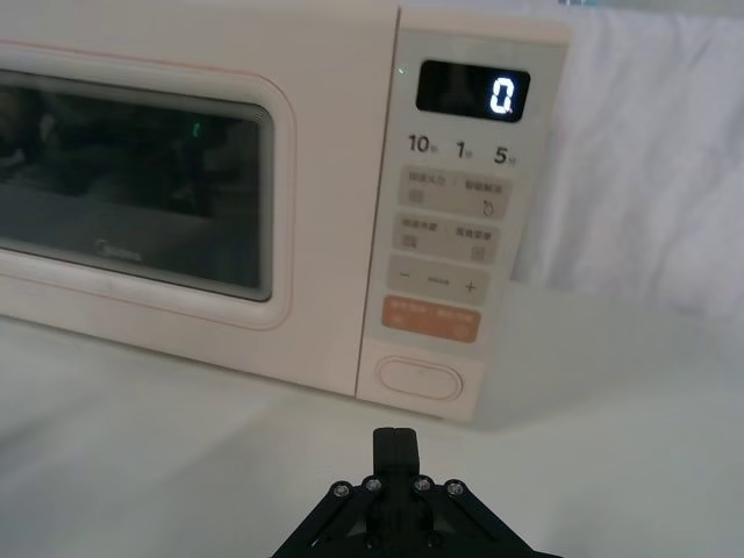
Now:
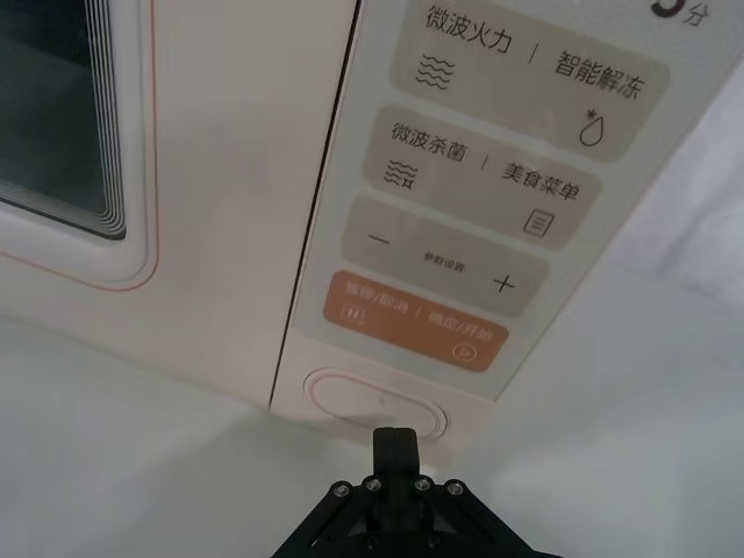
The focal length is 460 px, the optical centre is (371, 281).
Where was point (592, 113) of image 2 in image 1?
[485, 201]
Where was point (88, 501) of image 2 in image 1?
[262, 451]
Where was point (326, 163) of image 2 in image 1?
[374, 242]
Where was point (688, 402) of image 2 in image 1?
[658, 383]
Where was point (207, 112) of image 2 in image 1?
[317, 227]
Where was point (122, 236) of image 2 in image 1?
[269, 298]
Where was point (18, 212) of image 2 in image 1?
[212, 295]
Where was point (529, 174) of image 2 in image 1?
[467, 231]
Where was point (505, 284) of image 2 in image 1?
[471, 287]
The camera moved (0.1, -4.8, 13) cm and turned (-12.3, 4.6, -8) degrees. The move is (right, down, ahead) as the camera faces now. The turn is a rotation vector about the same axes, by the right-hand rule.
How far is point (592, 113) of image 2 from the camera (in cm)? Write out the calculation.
Same point in image 1: (485, 201)
Lens distortion: small
Corrected for the turn = (485, 201) rotated by (12.3, -4.6, 8) degrees = (469, 112)
Parallax in x = 469 - 592 = -123 px
Pixels from centre = 469 - 371 = 98 px
Depth = (focal length × move right - pixels from centre × move ahead) / parallax = (460 × 0.1 - 98 × 13) / (-123) = (46 - 1274) / (-123) = -1228 / (-123) = 10.0 cm
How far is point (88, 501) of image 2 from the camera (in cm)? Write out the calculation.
Same point in image 1: (262, 451)
Lens distortion: small
Corrected for the turn = (262, 451) rotated by (12.3, -4.6, 8) degrees = (213, 330)
Parallax in y = 330 - 501 = -171 px
Pixels from centre = 330 - 281 = 49 px
Depth = (focal length × move down - pixels from centre × move ahead) / parallax = (460 × (-4.8) - 49 × 13) / (-171) = (-2208 - 637) / (-171) = -2845 / (-171) = 16.6 cm
